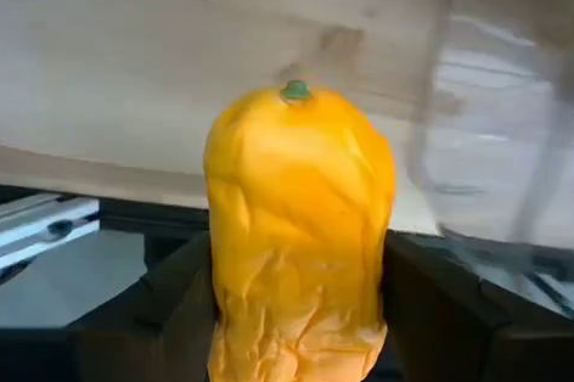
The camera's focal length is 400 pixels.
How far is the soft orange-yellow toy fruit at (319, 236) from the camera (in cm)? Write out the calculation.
Physical span ≈ 3.9 cm
Edge pixels: (209, 236), (384, 236)
Span in the image = 384 - 209 = 175 px
Distance = focal length × physical span / span in the image = 400 × 3.9 / 175 = 8.9 cm
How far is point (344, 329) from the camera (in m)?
0.09
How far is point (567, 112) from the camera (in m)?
0.19
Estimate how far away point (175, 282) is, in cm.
7.3
